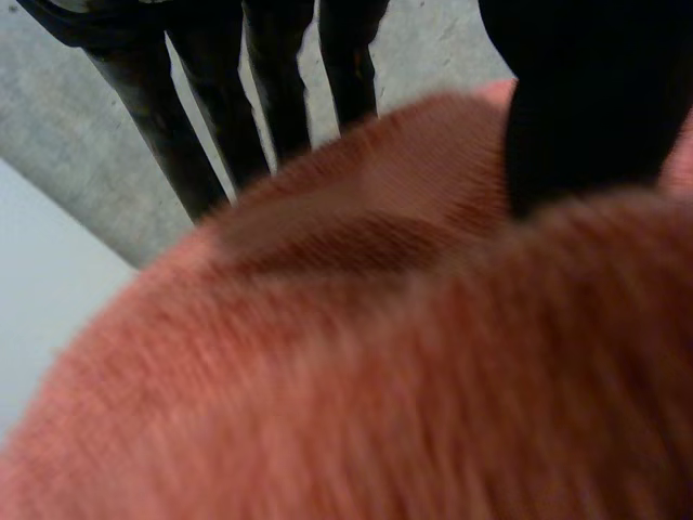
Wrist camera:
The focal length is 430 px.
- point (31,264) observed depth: 34.4 centimeters
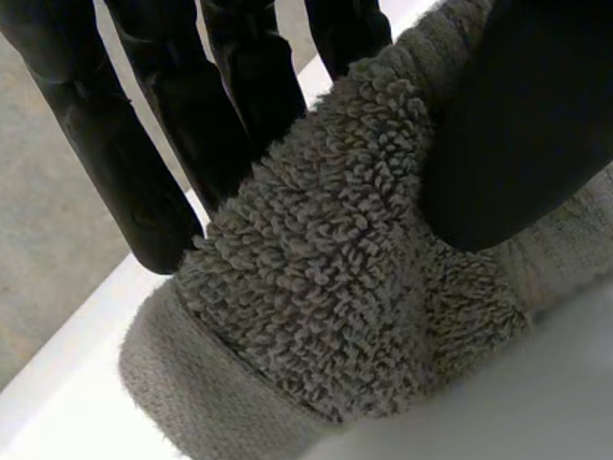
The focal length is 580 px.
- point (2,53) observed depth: 47.9 centimeters
